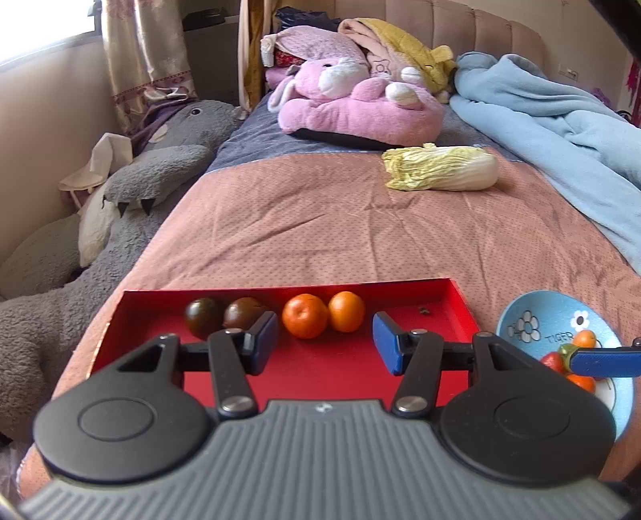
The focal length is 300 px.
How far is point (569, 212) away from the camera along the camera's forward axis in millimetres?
433

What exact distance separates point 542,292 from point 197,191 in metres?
0.540

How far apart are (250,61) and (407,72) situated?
79.4cm

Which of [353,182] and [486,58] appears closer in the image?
[353,182]

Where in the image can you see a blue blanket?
(561, 132)

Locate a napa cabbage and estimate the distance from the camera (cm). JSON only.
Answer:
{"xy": [441, 173], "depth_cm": 45.1}

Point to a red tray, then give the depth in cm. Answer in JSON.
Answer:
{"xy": [334, 371], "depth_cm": 23.3}

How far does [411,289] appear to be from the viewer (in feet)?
0.930

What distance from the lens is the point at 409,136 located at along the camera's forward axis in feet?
1.725

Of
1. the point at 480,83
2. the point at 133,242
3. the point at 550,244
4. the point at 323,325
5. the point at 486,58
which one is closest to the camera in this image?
the point at 323,325

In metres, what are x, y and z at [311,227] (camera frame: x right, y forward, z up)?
(-0.018, 0.383, 0.025)

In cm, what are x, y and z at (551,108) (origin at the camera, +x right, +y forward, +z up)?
(63.0, 58.1, 38.5)

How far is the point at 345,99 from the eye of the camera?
56.8 cm

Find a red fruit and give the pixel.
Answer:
[553,362]

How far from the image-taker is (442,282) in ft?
0.932

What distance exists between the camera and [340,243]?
1.195 feet

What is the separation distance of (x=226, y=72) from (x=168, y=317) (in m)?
1.417

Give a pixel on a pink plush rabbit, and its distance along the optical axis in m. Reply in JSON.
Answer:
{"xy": [361, 108], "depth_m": 0.538}

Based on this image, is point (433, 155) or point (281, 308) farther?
point (433, 155)

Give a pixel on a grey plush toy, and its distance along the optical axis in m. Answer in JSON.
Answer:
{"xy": [132, 208], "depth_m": 0.656}

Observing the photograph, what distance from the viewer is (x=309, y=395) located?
21.5 cm

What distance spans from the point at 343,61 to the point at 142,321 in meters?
0.634

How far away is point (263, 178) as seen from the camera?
46.6 centimetres
